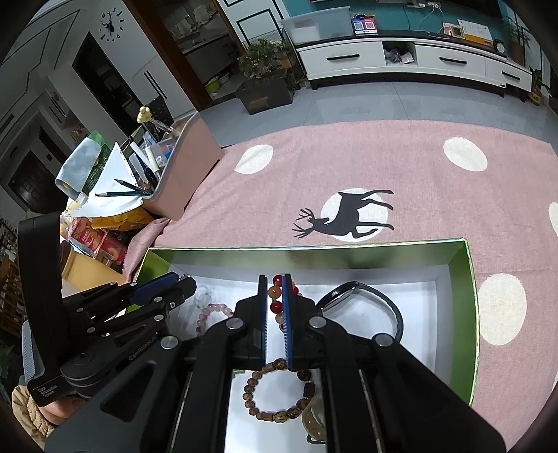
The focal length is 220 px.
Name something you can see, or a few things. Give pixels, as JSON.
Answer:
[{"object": "long white TV cabinet", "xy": [400, 59]}, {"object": "teal wall", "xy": [394, 10]}]

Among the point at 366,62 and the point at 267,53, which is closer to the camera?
the point at 366,62

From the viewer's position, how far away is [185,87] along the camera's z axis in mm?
1938

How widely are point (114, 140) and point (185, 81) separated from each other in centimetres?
178.1

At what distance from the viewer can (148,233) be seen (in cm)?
31.3

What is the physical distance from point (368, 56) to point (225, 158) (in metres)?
1.41

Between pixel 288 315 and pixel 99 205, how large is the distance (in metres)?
0.36

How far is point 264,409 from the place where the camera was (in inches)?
5.38

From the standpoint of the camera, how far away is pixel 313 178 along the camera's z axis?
10.50 inches

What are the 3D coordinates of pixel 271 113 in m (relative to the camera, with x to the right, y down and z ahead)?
(-0.034, -0.821, 1.415)

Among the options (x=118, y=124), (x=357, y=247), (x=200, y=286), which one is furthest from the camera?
(x=118, y=124)

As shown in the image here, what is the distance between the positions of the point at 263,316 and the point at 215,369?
3.7 cm

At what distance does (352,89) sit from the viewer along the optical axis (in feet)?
4.07

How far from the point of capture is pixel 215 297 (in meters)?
0.22

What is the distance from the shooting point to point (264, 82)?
4.184ft

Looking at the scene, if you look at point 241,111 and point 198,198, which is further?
point 241,111

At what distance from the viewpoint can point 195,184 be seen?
1.146 ft

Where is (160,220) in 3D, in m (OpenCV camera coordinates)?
(-0.200, -0.011, 0.333)
